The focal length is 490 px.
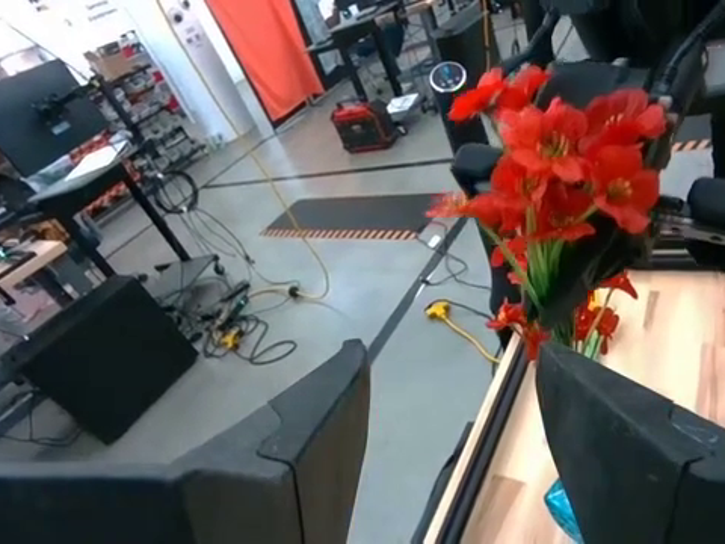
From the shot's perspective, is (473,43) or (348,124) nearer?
(473,43)

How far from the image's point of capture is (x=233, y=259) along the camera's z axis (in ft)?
11.635

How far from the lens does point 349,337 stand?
91.74 inches

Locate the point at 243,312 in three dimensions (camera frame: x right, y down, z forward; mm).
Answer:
(-679, 233, 2923)

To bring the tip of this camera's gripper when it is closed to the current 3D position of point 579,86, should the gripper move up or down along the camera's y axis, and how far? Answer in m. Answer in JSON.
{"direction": "up", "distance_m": 0.112}

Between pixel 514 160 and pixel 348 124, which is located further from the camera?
pixel 348 124

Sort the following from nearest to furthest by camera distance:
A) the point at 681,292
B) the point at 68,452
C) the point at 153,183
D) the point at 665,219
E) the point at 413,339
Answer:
the point at 665,219 → the point at 681,292 → the point at 413,339 → the point at 68,452 → the point at 153,183

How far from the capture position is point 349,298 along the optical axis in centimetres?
258.7

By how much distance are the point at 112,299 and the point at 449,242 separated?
165.9cm

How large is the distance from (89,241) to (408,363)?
6.825ft

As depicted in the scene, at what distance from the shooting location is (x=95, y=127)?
9.614 ft

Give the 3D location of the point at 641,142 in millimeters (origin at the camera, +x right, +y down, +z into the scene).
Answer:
(128, -60, 213)

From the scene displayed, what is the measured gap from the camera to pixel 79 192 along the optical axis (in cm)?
285.9

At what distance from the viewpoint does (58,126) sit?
9.087 feet

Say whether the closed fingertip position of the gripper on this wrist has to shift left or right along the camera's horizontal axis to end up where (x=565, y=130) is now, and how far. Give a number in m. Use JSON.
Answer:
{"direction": "right", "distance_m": 0.062}

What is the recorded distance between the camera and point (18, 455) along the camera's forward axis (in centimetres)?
255.1

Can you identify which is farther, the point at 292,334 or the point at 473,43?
the point at 473,43

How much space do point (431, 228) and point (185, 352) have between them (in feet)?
4.885

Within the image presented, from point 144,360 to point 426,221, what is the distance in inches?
65.66

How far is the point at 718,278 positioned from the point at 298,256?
2.710 m

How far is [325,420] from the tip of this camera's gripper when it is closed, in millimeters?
45

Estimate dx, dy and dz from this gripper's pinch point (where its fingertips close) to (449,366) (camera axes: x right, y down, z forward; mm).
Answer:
(325, 352, 1799)

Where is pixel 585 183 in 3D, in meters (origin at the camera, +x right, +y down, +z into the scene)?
(0.091, -0.036, 0.192)

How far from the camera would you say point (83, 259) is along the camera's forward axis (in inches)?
122.08

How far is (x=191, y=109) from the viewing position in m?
5.910

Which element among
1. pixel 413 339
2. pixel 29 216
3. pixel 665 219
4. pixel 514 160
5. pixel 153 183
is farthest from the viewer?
pixel 153 183

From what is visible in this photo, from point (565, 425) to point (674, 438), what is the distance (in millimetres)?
28
